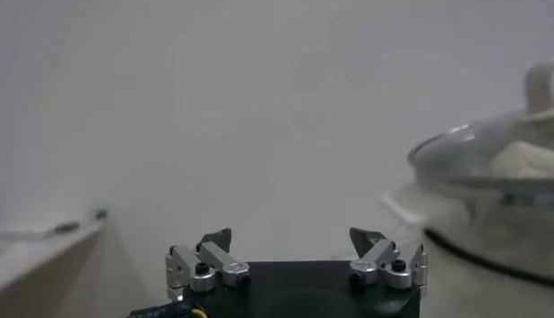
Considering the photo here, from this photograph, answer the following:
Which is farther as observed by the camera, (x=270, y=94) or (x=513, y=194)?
(x=270, y=94)

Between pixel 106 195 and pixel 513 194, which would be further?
pixel 106 195

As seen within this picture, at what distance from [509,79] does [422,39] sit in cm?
17.9

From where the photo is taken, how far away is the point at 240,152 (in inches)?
21.98

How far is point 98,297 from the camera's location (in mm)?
570

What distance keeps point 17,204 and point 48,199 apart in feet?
0.19

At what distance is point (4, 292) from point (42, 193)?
0.21 meters

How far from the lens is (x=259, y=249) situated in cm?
57.8

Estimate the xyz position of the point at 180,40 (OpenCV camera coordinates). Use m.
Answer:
(-0.174, -0.214, 0.536)

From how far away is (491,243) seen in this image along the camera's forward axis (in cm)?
21.4

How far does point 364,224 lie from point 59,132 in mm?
603

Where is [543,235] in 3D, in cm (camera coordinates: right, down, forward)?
(16.6, 4.8, 18.3)

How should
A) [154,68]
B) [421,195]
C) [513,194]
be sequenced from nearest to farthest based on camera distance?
[513,194], [421,195], [154,68]

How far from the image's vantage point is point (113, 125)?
0.55 meters

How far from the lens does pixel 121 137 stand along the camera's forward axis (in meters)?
0.55

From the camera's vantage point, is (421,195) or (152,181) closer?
(421,195)

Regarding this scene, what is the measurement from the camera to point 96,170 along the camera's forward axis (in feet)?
1.81

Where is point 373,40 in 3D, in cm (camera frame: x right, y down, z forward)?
(17.6, -21.5, 54.3)

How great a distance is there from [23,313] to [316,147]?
0.65m

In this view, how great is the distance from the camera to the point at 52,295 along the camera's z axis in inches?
22.23

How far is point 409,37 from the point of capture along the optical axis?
541mm

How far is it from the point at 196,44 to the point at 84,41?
203 mm

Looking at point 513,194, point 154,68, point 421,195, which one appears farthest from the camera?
point 154,68
